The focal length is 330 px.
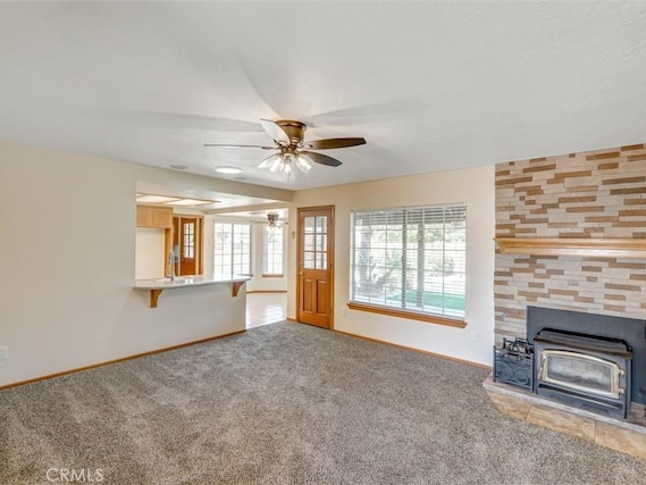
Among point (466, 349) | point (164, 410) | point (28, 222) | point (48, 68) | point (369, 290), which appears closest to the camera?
point (48, 68)

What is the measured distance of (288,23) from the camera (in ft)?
4.58

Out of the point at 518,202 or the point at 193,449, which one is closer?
the point at 193,449

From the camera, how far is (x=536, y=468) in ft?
6.91

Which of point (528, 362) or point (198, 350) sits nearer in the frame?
point (528, 362)

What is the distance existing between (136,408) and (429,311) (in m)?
3.38

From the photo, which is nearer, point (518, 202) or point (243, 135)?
point (243, 135)

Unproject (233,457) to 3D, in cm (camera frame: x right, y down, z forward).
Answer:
(-59, 142, 219)

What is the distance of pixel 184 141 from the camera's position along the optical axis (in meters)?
3.02

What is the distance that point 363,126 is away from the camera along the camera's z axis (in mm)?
2575

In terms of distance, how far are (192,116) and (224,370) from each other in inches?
104

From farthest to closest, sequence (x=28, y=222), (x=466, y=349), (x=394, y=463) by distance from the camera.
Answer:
(x=466, y=349) > (x=28, y=222) > (x=394, y=463)

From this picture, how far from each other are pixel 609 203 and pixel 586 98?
5.20ft

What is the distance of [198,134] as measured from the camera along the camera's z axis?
9.23ft

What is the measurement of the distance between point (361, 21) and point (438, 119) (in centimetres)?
127

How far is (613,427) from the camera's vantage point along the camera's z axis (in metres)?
2.60

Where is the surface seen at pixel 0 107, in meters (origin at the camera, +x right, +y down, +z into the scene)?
(-2.23, -0.94, 2.32)

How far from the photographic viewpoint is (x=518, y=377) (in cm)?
323

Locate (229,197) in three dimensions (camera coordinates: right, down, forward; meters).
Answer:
(-1.47, -0.72, 5.25)

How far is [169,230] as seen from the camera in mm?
7206

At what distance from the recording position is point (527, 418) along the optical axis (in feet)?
8.93

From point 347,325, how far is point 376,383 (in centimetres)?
179

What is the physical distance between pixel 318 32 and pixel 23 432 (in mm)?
3318
